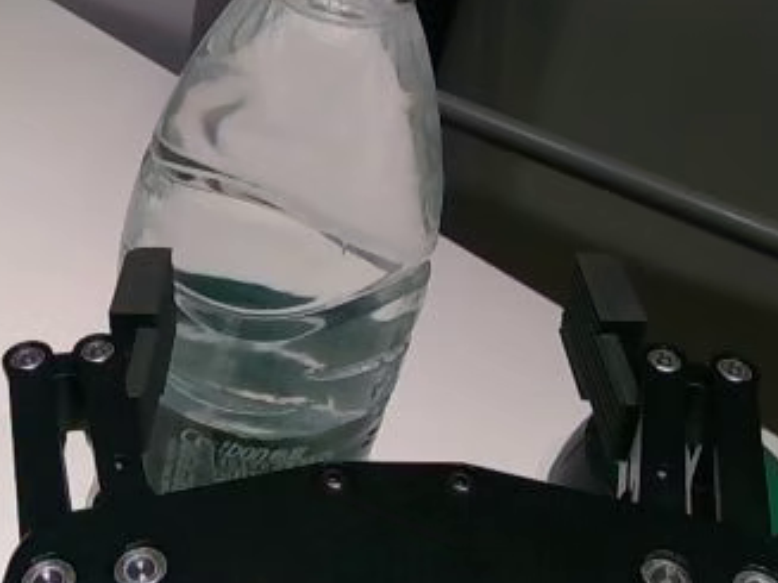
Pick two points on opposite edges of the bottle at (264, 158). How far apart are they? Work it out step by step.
Physical span ≈ 5.2 cm
Edges: (152, 136), (442, 194)
Apparent span = √((442 - 152)² + (194 - 136)²) = 296 px
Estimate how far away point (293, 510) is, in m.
0.108
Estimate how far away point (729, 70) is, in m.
0.731
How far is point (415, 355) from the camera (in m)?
0.382
